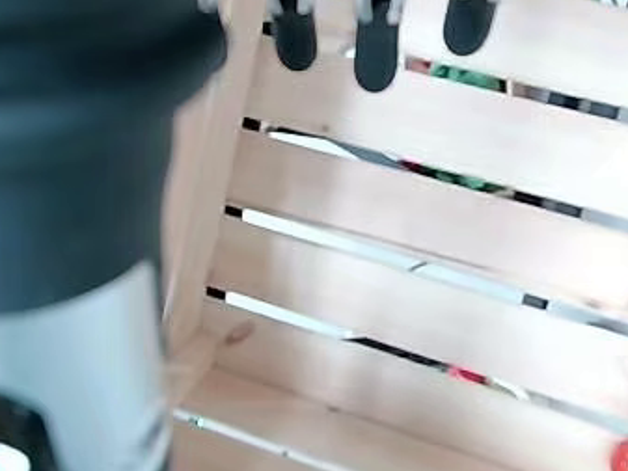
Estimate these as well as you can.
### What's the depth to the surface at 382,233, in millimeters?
380 mm

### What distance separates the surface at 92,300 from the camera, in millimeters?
62 mm

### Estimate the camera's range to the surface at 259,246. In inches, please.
15.7 in

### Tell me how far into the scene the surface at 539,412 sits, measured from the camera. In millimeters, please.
383 mm

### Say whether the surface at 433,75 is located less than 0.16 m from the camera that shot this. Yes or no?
No

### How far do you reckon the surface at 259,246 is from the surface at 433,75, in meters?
0.157 m

